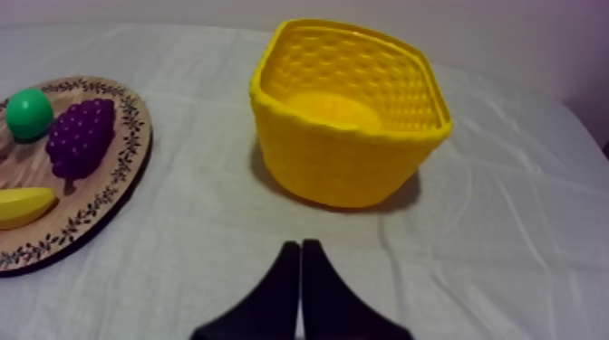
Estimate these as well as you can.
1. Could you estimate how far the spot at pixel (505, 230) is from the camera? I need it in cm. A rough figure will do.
Around 36 cm.
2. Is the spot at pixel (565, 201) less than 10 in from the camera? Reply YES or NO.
NO.
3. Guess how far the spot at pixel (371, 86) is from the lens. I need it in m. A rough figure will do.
Around 0.45 m.
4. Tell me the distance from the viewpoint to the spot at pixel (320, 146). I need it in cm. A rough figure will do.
Around 27 cm.
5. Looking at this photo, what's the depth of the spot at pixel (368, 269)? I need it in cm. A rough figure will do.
Around 30 cm.
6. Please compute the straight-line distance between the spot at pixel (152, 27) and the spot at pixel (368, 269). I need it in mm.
Around 557 mm.
